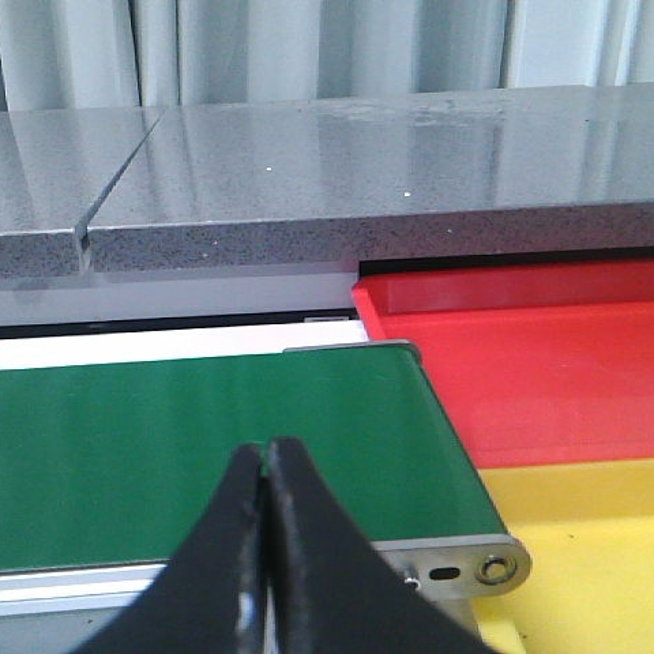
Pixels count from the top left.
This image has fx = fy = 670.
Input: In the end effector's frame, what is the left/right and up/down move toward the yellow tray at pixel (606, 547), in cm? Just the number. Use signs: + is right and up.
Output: (16.4, -14.7)
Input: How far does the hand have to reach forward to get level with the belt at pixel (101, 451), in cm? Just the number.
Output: 16.3
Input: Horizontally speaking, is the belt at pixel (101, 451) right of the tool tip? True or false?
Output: false
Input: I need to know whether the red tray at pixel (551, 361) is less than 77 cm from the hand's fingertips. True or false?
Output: true
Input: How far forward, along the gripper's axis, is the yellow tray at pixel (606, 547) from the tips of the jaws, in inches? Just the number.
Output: 6.4
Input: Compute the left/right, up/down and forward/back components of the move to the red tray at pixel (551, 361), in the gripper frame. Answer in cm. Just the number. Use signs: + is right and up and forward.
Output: (20.6, -13.1, 33.6)
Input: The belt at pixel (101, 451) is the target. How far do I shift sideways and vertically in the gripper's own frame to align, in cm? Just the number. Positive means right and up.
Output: (-7.4, -9.4)
